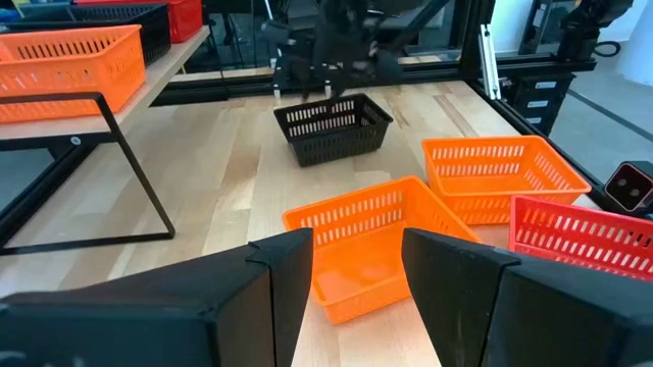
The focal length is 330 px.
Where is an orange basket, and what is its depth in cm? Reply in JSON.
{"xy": [359, 220], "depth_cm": 37.4}
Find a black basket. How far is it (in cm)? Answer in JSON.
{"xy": [318, 122], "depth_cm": 54.2}
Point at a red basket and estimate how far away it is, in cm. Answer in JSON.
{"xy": [590, 239], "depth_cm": 32.2}
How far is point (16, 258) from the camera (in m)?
0.385
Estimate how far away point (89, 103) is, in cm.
31.2
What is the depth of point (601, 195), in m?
0.394
